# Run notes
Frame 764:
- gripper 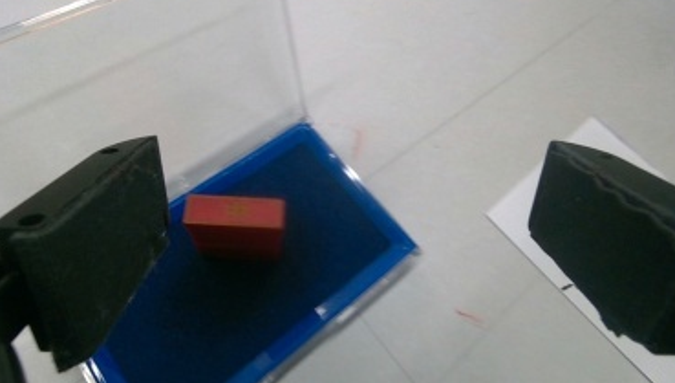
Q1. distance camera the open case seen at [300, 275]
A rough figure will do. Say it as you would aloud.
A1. Seventeen centimetres

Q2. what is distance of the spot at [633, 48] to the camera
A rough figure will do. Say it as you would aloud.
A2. Twenty-nine centimetres

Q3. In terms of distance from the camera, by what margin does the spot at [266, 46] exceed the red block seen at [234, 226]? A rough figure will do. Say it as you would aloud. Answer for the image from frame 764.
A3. Nine centimetres

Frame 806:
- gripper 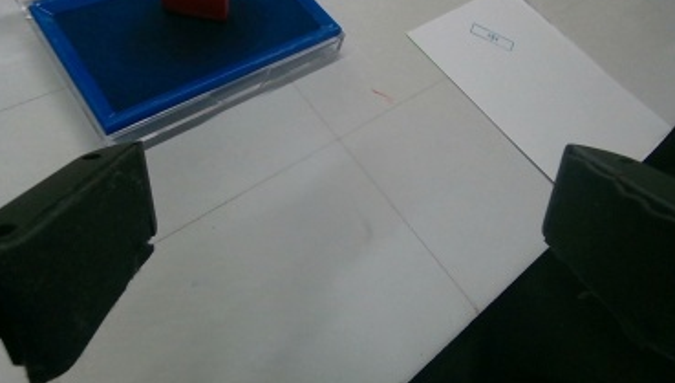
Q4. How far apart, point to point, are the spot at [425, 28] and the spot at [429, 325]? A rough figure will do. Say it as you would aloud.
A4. Eighteen centimetres

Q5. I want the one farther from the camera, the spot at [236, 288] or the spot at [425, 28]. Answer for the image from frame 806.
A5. The spot at [425, 28]

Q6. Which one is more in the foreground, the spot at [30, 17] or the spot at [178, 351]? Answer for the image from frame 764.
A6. The spot at [178, 351]

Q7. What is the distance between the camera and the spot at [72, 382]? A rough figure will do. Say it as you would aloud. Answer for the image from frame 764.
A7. Fifteen centimetres

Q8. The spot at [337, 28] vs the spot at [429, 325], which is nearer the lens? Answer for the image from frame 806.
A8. The spot at [429, 325]

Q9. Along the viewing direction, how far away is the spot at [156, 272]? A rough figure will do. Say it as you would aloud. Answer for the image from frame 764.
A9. Sixteen centimetres

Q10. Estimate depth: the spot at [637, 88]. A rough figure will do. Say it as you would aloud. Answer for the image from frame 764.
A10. Twenty-seven centimetres

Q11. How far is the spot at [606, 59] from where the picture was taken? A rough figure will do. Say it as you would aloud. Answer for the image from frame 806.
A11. Twenty-eight centimetres

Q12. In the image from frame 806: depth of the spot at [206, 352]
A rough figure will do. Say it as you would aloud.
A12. Fifteen centimetres

